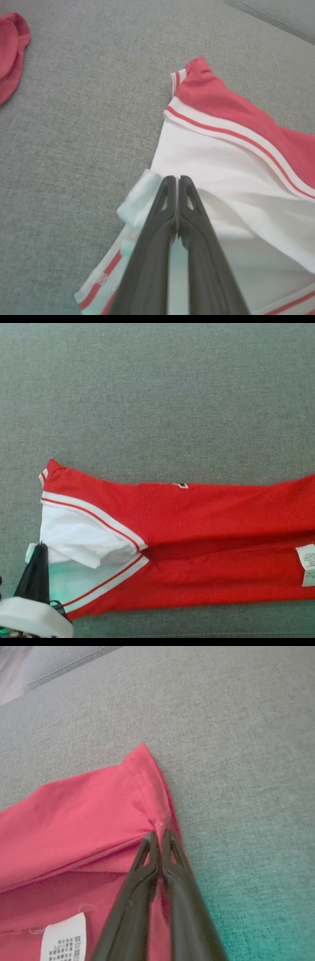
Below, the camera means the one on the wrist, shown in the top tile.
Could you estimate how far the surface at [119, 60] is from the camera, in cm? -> 18.3cm
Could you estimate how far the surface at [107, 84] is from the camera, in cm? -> 16.7cm
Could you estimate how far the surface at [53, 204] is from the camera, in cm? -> 12.4cm
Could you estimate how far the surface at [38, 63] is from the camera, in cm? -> 16.4cm
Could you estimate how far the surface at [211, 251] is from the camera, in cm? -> 6.1cm
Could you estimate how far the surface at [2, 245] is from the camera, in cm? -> 11.2cm
